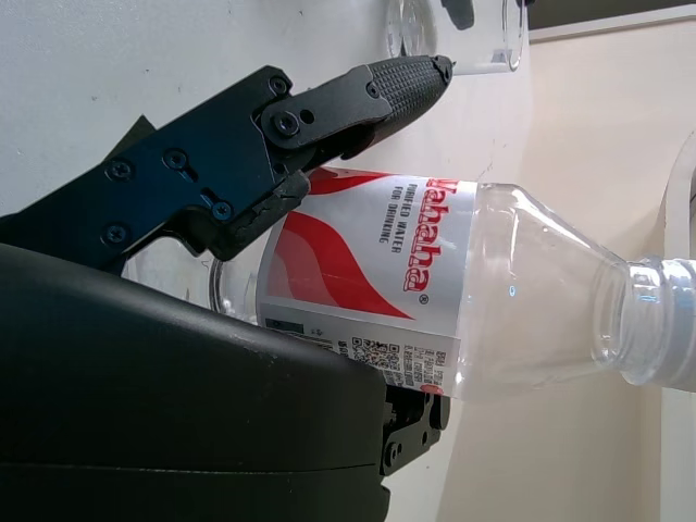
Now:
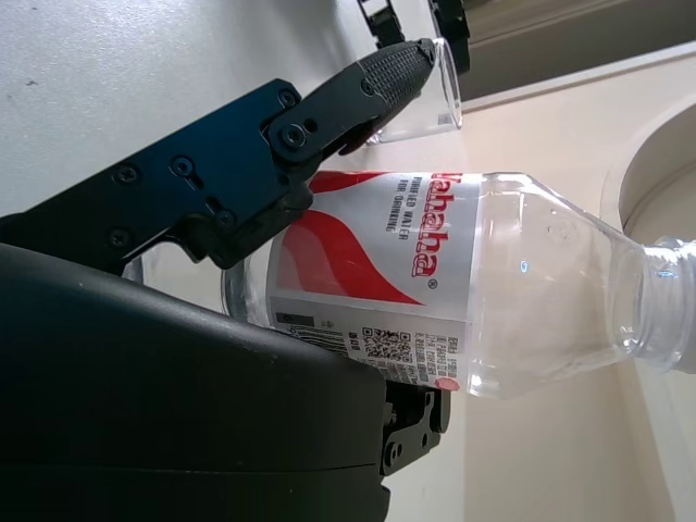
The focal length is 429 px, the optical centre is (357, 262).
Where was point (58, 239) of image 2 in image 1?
on the gripper
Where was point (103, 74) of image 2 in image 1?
out of view
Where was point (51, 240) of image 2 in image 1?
on the gripper
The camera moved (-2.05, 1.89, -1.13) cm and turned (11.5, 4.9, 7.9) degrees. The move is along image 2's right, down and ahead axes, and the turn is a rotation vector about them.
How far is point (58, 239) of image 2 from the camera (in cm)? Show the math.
In image 1: it moves with the camera, so can't triangulate
Depth: about 6.7 cm
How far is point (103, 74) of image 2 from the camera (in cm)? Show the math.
In image 1: out of view, so can't triangulate
Depth: about 14.4 cm
